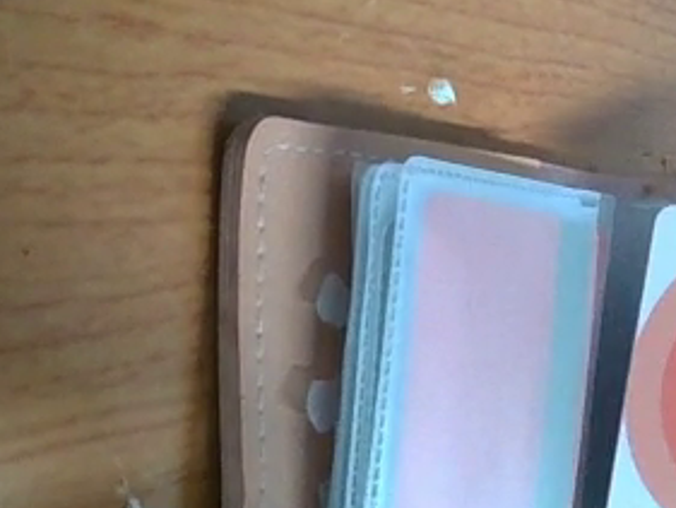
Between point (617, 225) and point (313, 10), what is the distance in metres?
0.062

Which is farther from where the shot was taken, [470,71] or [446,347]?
[470,71]

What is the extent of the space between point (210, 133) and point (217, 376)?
28mm

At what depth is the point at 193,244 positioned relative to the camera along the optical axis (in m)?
0.105

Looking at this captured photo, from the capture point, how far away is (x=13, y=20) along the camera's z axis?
88 mm

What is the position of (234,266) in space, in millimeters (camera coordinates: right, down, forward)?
(-12, 1, 107)

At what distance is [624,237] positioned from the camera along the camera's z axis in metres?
0.152

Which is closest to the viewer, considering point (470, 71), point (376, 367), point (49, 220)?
point (49, 220)

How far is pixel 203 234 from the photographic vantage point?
106 millimetres

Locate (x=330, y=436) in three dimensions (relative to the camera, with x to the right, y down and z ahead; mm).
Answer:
(-1, 23, 116)

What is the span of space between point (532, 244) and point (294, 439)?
0.144ft

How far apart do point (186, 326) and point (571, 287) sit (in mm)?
63

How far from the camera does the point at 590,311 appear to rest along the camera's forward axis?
0.147 meters

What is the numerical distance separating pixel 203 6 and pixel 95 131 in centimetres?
2.0

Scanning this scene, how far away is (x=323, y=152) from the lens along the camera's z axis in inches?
4.56

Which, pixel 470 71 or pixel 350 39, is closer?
pixel 350 39

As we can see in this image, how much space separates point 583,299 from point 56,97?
8.6cm

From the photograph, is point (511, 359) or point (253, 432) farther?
point (511, 359)

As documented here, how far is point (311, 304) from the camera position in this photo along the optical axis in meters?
0.115

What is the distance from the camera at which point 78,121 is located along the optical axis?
94 mm

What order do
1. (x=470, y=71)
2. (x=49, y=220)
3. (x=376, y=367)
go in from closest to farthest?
(x=49, y=220)
(x=376, y=367)
(x=470, y=71)

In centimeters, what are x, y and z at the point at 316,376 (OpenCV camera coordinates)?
(-0.3, 1.5, 11.5)

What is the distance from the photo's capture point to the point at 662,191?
0.195 meters
